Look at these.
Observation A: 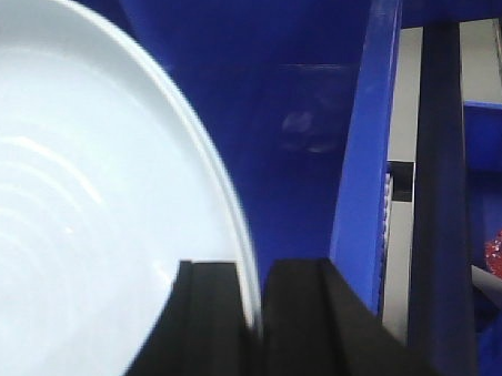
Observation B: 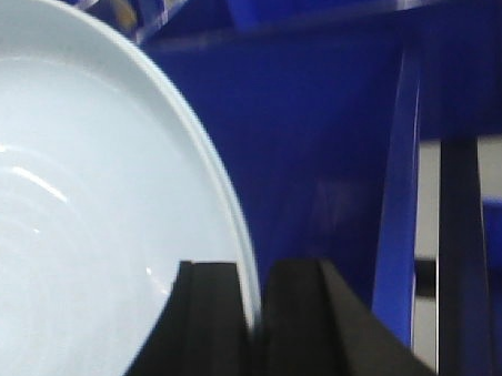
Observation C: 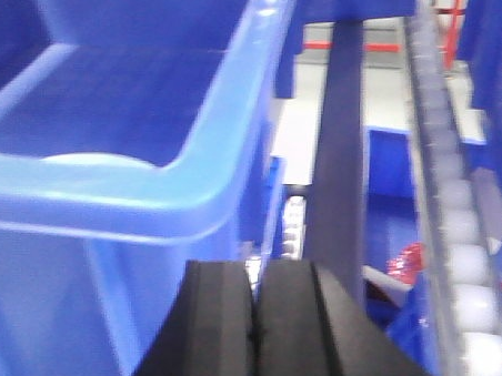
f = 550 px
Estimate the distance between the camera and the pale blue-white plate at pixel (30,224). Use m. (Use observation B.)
0.161 m.
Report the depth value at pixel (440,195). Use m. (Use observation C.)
0.416 m.
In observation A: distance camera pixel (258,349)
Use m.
0.095 m.
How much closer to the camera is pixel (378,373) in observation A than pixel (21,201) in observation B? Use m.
0.083 m.
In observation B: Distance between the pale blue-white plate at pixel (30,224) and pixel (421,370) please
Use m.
0.122 m.
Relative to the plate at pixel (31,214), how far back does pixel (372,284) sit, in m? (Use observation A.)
0.034 m.
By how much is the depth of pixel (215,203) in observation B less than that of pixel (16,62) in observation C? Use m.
0.442 m.
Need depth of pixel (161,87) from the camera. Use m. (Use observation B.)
0.142 m.
